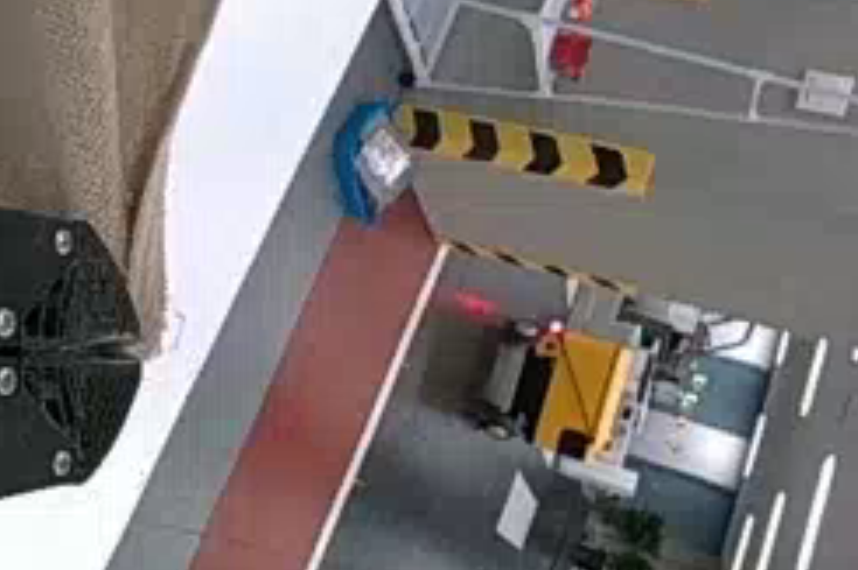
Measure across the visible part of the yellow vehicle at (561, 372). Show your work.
Real span ~ 67.4 cm
Edge pixels: (538, 440), (574, 334)
Span in pixels = sqrt((574 - 538)**2 + (440 - 334)**2) = 112 px
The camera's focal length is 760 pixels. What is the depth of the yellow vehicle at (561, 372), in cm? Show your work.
Distance = focal length * real span / span in pixels = 760 * 67.4 / 112 = 457.4 cm
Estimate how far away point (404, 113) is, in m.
2.33
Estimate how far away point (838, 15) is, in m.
2.07
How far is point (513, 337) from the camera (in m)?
4.87
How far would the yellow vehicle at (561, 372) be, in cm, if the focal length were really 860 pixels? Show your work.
Distance = focal length * real span / span in pixels = 860 * 67.4 / 112 = 517.5 cm
